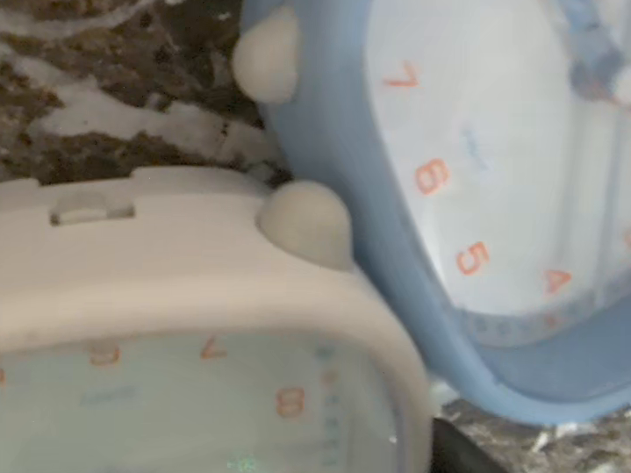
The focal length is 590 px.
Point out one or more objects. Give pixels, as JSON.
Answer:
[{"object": "white square alarm clock", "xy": [95, 396]}]

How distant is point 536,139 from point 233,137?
49mm

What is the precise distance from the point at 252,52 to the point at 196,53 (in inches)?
1.03

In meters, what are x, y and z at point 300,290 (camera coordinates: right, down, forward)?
(-0.003, 0.006, 0.078)

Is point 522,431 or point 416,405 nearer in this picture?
point 416,405

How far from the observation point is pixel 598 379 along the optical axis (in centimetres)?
11.9

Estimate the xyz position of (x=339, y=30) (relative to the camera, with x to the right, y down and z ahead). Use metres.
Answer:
(0.003, -0.026, 0.082)

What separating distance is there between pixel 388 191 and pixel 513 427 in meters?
0.097

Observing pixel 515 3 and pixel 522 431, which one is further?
pixel 522 431

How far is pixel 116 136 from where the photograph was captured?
0.353 ft

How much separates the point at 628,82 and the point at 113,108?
84 mm

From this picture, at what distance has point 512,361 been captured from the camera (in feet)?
0.381

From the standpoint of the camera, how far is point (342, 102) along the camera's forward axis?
0.087 meters

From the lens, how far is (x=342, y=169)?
0.093 metres

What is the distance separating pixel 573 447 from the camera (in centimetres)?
18.2

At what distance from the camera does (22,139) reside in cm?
10.0

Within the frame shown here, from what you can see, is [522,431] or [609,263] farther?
[522,431]

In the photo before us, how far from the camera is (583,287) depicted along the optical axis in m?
0.125
